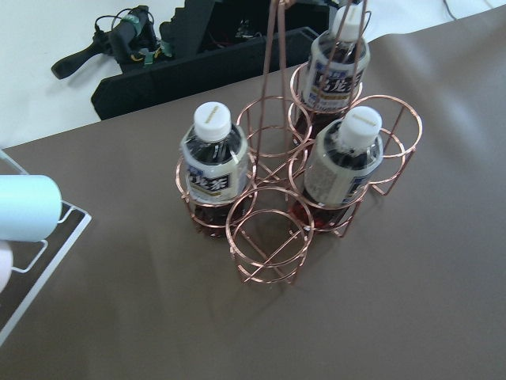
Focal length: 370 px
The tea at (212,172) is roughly 0.063 metres across.
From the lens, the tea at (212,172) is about 0.353 metres away.
